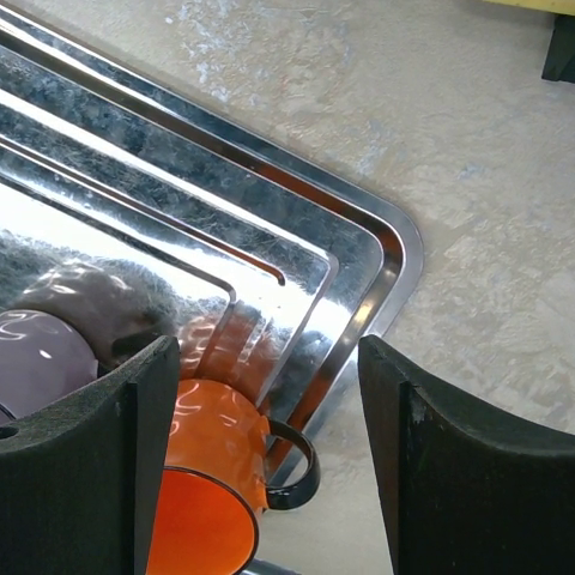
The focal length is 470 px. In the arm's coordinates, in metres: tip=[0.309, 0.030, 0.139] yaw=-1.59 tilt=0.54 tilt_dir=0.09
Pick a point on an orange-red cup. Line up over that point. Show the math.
Orange-red cup: at (200, 464)
Going straight down, the gripper lands at: (284, 242)
Gap right in the image ≈ -0.039 m
Gap up in the image ≈ -0.094 m
Image right, in the arm's axes = (cos(yaw), sin(yaw)) = (cos(-1.59), sin(-1.59)) = (-0.019, -1.000)
Image up, in the arm's axes = (-sin(yaw), cos(yaw)) = (1.000, -0.019)
Move = gap right × image right + gap up × image up = -0.039 × (-0.019, -1.000) + (-0.094) × (1.000, -0.019) = (-0.093, 0.041) m
Goal = tip + move = (0.309, 0.030) + (-0.093, 0.041) = (0.216, 0.071) m
Distance to move = √((-0.093)² + 0.041²) = 0.102 m
Lined up before the move (within 0.02 m)? 0.102 ≥ 0.02, so no
